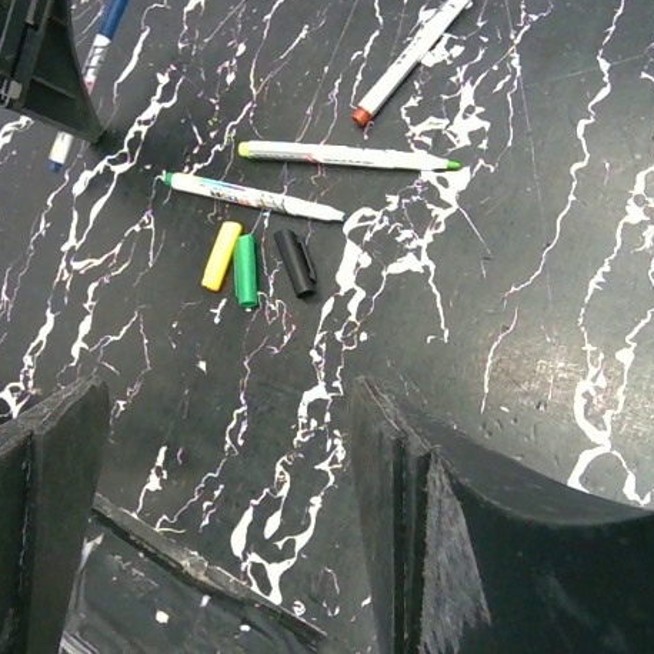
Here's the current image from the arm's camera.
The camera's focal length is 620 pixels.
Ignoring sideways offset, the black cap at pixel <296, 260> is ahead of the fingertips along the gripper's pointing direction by 16.5 cm.
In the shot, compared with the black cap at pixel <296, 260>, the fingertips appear lower.
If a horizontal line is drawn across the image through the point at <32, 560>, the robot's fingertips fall above it.
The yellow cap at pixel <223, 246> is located 23.1 cm from the end effector's fingertips.
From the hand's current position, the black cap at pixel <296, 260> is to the right.
